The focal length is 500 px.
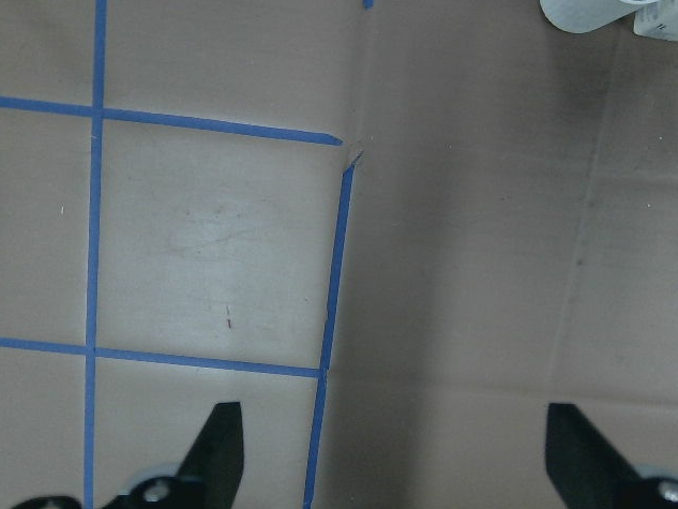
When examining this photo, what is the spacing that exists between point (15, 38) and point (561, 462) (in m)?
0.542

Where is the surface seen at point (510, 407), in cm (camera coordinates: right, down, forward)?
(18.3, 16.4, 52.8)

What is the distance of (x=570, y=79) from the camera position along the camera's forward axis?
470 millimetres

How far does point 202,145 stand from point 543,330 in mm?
391

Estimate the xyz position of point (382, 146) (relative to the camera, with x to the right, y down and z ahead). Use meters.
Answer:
(0.042, -0.105, 0.478)

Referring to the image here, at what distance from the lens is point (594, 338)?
51.6 cm

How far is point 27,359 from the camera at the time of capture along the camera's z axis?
0.507 meters

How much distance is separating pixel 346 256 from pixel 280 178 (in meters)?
0.101

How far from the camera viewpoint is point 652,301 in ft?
1.677

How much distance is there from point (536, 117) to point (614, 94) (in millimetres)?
79

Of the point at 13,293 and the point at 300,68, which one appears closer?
the point at 300,68

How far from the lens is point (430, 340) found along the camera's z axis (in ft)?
1.682

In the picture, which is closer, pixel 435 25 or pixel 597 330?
pixel 435 25

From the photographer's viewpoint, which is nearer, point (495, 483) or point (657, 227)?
point (657, 227)

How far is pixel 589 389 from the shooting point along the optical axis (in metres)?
0.526

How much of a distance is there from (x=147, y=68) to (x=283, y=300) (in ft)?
0.835

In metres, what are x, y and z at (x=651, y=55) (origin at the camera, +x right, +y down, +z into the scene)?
(0.300, -0.191, 0.469)

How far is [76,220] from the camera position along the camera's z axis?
1.586ft

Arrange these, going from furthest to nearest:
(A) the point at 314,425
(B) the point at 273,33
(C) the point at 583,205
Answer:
(A) the point at 314,425, (C) the point at 583,205, (B) the point at 273,33

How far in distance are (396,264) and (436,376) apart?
0.129 metres

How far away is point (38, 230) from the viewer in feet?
1.590

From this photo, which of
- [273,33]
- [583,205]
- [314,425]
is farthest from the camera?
[314,425]

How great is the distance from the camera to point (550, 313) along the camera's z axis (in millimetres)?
510
